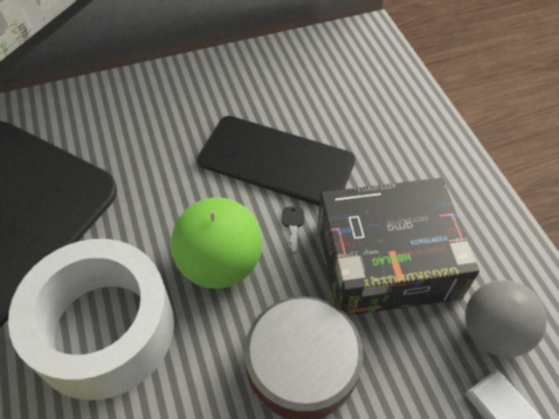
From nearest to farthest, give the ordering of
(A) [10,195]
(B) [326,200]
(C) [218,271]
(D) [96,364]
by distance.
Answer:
(D) [96,364], (C) [218,271], (B) [326,200], (A) [10,195]

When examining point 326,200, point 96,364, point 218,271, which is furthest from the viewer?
point 326,200

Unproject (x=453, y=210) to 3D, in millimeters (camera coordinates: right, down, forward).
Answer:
(139, 1, 454)

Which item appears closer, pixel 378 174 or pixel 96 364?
pixel 96 364

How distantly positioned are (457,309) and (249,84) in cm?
31.3

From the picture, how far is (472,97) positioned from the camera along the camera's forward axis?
152.9 centimetres

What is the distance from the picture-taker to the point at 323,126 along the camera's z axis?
0.571 m

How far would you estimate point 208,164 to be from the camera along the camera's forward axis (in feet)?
1.744

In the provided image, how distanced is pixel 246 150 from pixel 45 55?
0.251m

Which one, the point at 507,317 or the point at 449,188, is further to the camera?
the point at 449,188

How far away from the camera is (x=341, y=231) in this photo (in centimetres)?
44.2

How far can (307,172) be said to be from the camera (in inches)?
20.74

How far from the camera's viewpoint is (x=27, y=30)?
449 millimetres

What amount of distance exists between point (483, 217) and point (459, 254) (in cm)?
9.5

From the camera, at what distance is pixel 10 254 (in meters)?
0.473

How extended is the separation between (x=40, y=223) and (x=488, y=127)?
1252 millimetres

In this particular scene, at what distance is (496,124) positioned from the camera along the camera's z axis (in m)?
1.474

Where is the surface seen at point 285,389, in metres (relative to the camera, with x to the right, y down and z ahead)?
(0.004, 0.123, 0.387)

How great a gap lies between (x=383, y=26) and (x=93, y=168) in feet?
1.208

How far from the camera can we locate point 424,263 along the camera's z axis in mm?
426

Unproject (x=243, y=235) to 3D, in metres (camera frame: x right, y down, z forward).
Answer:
(-0.027, 0.019, 0.427)

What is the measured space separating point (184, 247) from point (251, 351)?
9.1cm

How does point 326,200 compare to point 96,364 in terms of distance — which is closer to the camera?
point 96,364
